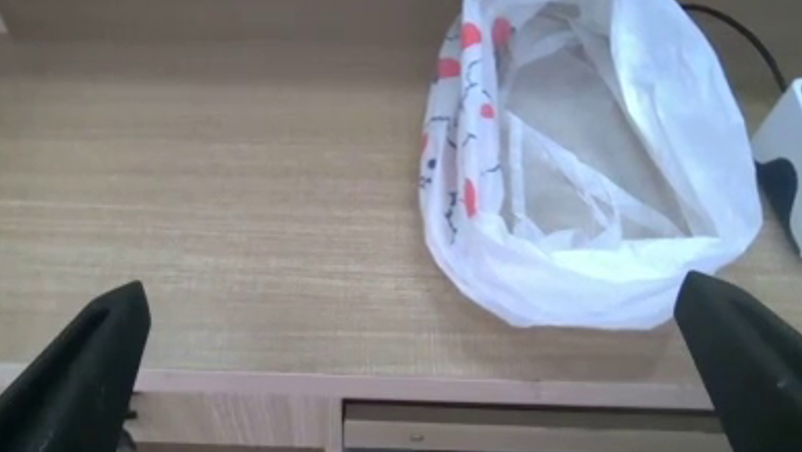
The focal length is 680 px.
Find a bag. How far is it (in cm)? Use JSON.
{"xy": [591, 200], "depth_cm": 48.1}
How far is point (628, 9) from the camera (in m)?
0.480
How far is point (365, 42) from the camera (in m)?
0.578
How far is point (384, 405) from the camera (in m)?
0.489
